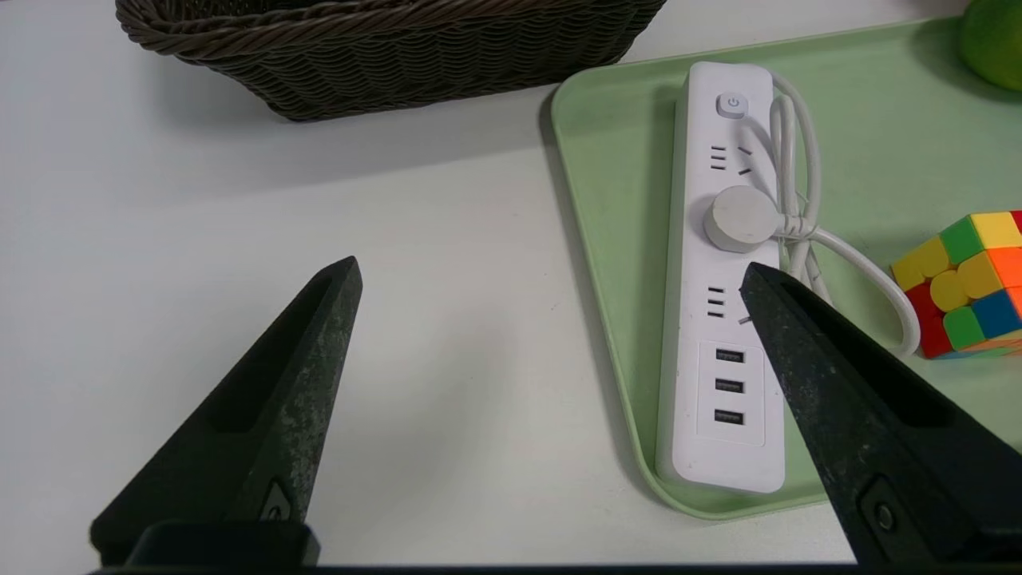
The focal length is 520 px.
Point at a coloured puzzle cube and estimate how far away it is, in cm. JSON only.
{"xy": [960, 272], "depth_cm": 23.9}
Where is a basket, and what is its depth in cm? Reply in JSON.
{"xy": [335, 58], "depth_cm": 26.8}
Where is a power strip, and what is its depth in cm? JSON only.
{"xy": [722, 398], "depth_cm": 22.8}
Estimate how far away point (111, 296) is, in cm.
29.4
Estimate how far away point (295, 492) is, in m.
0.081
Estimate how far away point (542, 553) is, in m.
0.237
